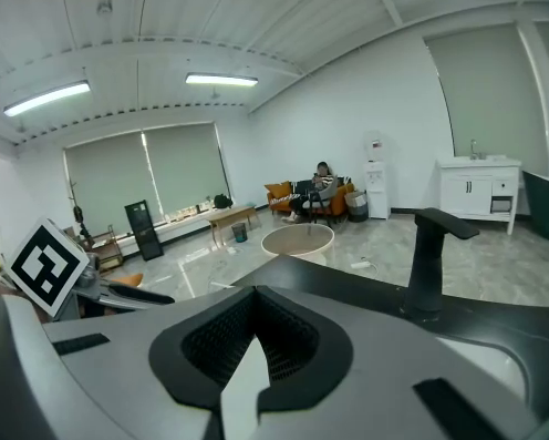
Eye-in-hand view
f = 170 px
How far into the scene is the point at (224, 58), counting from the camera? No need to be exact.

1.5 m.

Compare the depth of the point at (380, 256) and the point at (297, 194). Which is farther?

The point at (297, 194).

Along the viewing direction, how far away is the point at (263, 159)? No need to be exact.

4.1 m.

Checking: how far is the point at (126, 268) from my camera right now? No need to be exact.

2.2 m.

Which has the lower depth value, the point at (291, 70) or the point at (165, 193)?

The point at (291, 70).

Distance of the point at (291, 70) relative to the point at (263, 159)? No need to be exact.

2.2 m.

